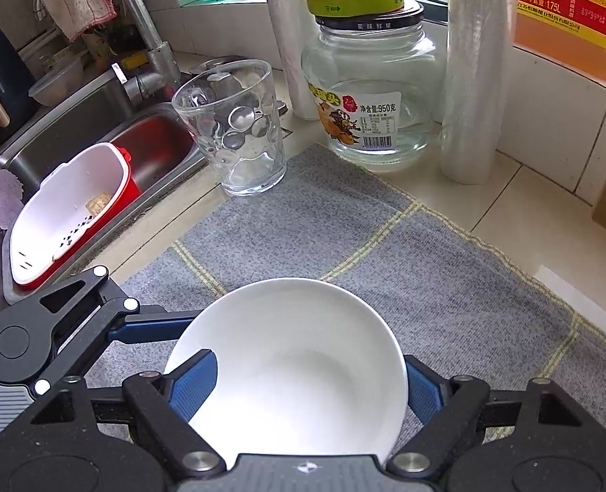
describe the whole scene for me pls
A black gripper with blue pads is around a white bowl on a grey cloth with yellowish stripes. Behind it are a clear drinking glass, a labelled glass jar and rolls of clear plastic along a tiled wall. A metal sink on the left has a red and white strainer basket in it.

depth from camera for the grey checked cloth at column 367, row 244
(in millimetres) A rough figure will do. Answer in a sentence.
That's 251 mm.

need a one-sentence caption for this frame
A black gripper with blue pads holds a round white dish near a kitchen sink.

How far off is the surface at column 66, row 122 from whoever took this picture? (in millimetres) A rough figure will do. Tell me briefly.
678 mm from the camera.

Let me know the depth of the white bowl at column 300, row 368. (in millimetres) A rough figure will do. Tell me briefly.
158 mm.

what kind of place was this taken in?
A kitchen counter by a sink

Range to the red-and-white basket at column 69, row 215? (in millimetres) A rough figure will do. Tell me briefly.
Depth: 448 mm.

